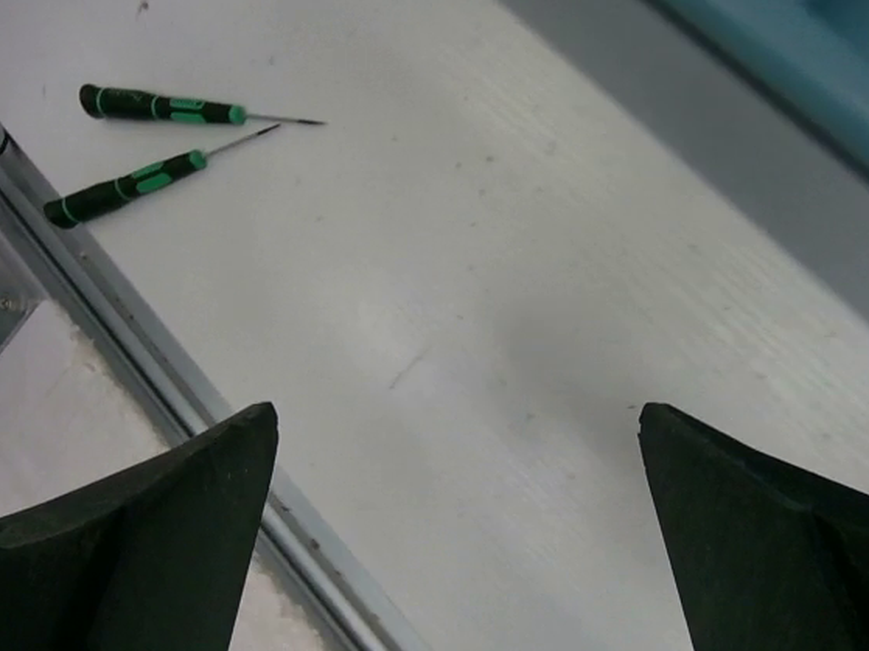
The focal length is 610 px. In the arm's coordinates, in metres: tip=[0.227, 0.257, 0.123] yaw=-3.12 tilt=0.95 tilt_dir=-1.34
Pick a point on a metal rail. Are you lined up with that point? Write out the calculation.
Metal rail: at (148, 369)
Spot straight below the gripper: (542, 397)
Offset right in the picture ≈ -0.219 m
Offset up in the picture ≈ 0.014 m
Picture right, in the arm's axes = (cos(yaw), sin(yaw)) = (cos(-3.12), sin(-3.12)) = (-1.000, -0.022)
Picture up, in the arm's axes = (-sin(yaw), cos(yaw)) = (0.022, -1.000)
Move = offset right * picture right + offset up * picture up = -0.219 * (-1.000, -0.022) + 0.014 * (0.022, -1.000) = (0.219, -0.009) m
Goal = tip + move = (0.227, 0.257) + (0.219, -0.009) = (0.446, 0.248) m
Distance to move = sqrt(0.219^2 + (-0.009)^2) = 0.219 m
Lined up (within 0.02 m)? 0.219 >= 0.02, so no
